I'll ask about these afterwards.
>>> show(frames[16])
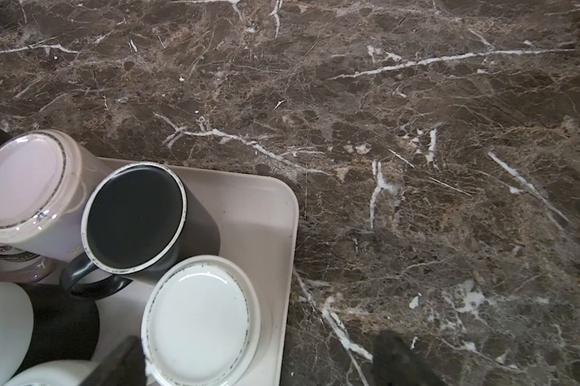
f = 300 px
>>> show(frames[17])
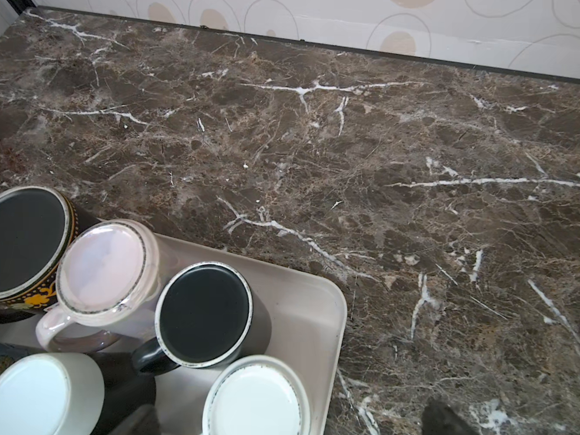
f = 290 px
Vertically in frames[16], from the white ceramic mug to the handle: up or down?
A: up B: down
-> B: down
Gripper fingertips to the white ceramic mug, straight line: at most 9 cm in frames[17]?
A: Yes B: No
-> B: No
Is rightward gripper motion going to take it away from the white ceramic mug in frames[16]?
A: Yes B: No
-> A: Yes
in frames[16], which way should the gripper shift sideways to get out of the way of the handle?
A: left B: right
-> B: right
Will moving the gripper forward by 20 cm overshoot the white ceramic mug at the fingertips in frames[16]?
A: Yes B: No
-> A: Yes
